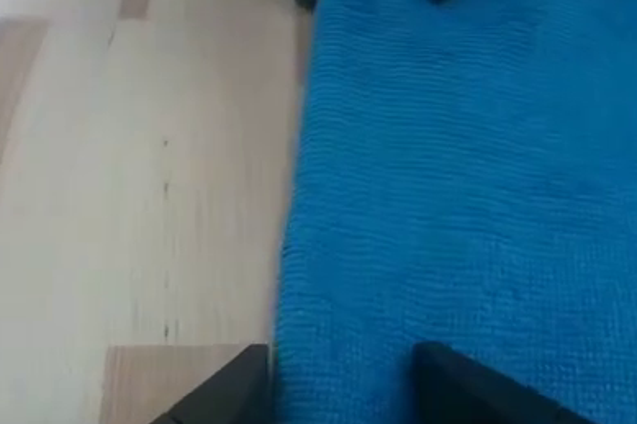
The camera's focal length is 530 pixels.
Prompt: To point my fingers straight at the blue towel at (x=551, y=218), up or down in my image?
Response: Up.

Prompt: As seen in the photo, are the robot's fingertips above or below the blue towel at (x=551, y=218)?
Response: Below.

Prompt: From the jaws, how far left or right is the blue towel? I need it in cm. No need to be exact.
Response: Right by 5 centimetres.

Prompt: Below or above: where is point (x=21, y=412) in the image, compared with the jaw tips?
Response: Below.

